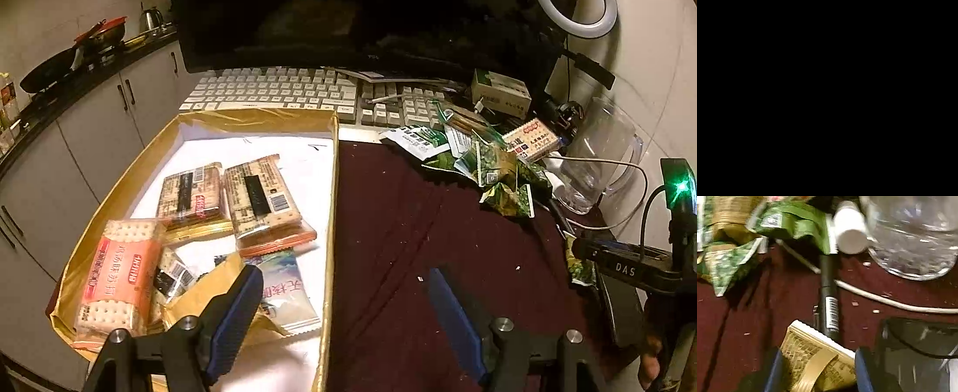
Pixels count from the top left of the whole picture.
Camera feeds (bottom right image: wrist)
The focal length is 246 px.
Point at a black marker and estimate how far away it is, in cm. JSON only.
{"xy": [830, 299], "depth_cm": 15.4}
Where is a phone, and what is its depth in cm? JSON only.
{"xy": [932, 346], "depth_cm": 13.5}
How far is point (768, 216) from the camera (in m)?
0.16
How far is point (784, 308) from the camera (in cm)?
16.8
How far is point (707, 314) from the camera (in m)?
0.17
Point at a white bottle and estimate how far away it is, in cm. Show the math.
Position in the image: (849, 227)
Endpoints: (833, 229), (866, 226)
Size in the image = sqrt((866 - 833)**2 + (229 - 226)**2) = 33 px
Real size ~ 2.5 cm
Depth = focal length * real size / size in the image = 246 * 2.5 / 33 = 18.6 cm
